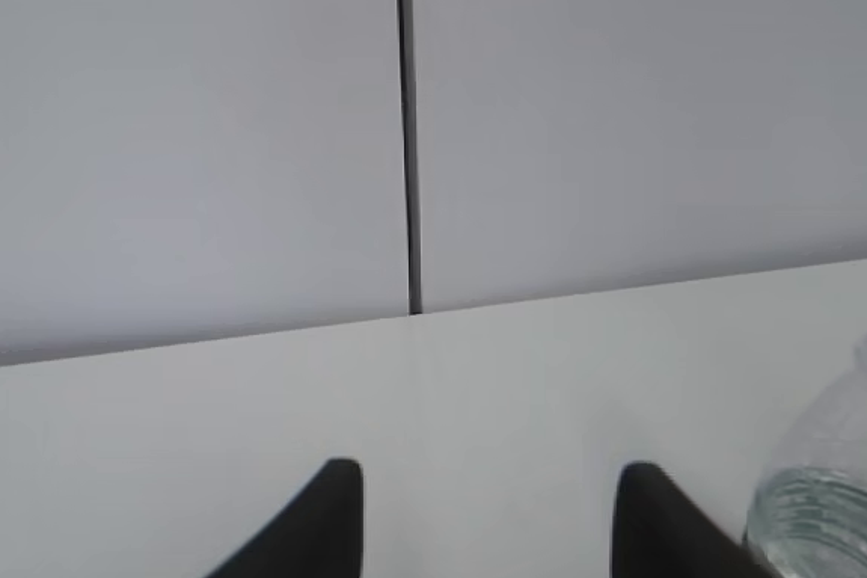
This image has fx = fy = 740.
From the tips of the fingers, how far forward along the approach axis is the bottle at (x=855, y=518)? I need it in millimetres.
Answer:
84
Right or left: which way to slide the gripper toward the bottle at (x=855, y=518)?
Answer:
right
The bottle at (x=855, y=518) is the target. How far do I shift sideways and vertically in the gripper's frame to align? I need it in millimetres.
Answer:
right 108; down 69
